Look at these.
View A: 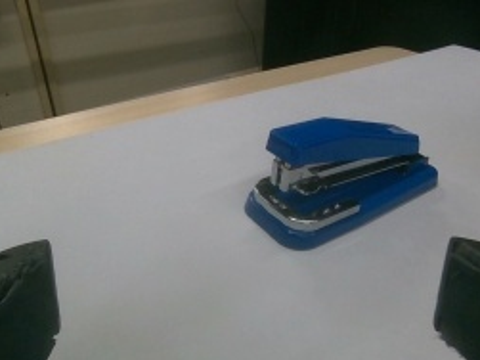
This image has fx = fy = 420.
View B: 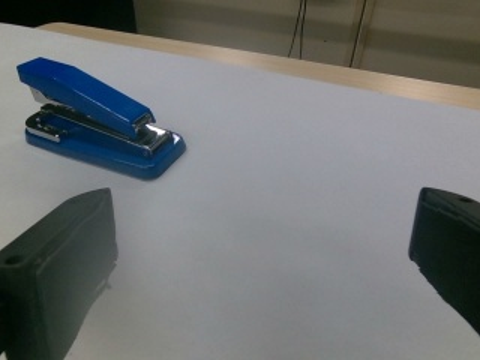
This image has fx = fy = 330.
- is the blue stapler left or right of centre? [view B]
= left
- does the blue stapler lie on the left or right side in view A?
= right
